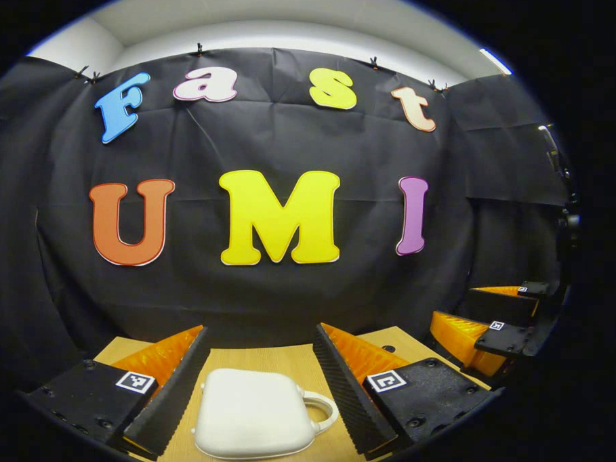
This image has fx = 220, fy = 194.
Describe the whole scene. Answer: A wide-angle view shows a white, rounded object with a loop handle on a light wooden surface, between two black and orange gripper fingers. Behind it hangs a dark cloth with colourful letters spelling "Fast UMI". Part of another view of the gripper appears at the right, and a pale wall shows above the cloth.
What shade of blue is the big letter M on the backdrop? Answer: The M is yellow, not blue.
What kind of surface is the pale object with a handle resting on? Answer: A light wooden surface.
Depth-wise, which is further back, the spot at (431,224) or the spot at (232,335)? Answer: spot at (431,224)
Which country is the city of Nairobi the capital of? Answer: Nairobi is the capital of Kenya.
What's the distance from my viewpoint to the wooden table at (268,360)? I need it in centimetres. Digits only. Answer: 56.5
